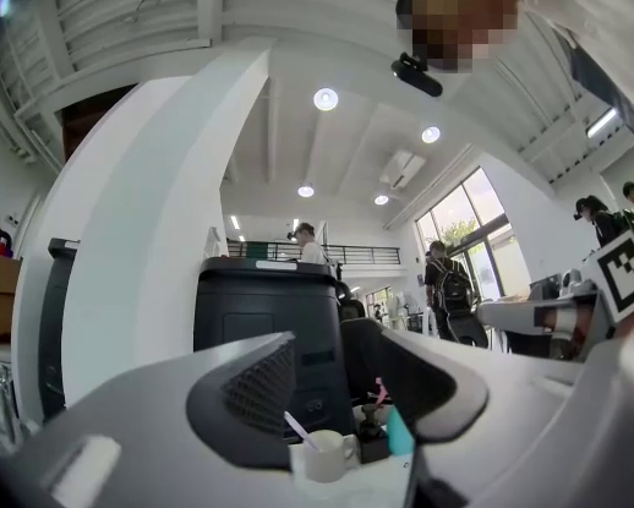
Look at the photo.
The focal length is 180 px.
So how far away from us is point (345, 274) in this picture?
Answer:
6.29m
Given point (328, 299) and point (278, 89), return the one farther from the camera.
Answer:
point (278, 89)
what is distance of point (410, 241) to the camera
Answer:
6.36m
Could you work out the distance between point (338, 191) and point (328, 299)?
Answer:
6.62m
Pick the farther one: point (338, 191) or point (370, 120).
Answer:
point (338, 191)
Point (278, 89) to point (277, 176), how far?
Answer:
2.96m
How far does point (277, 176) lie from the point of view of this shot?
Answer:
6.24m
